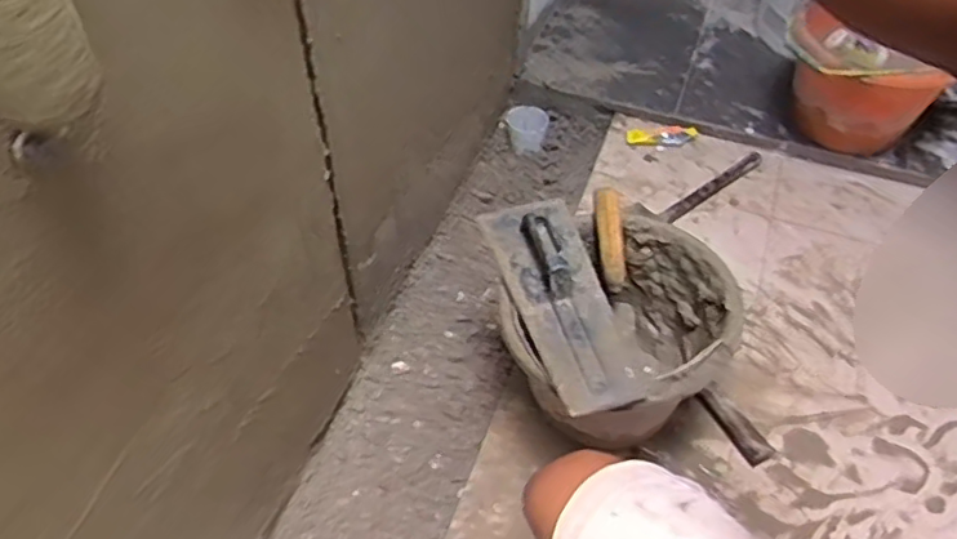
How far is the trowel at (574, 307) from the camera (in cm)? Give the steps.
Opposite edges: (516, 205), (617, 408)
Physical size: about 25.3 cm
Size in the image = sqrt((617 - 516)^2 + (408 - 205)^2) = 227 px
Focal length: about 760 px
Distance = focal length * physical size / size in the image = 760 * 25.3 / 227 = 84.7 cm
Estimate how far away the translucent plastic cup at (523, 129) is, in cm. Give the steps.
Opposite edges: (526, 105), (526, 153)
Physical size: about 8.9 cm
Size in the image = 153 - 105 = 48 px
Distance = focal length * physical size / size in the image = 760 * 8.9 / 48 = 140.9 cm
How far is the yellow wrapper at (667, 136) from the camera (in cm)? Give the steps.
Opposite edges: (625, 134), (699, 134)
Physical size: about 13.1 cm
Size in the image = 699 - 625 = 74 px
Distance = focal length * physical size / size in the image = 760 * 13.1 / 74 = 134.5 cm
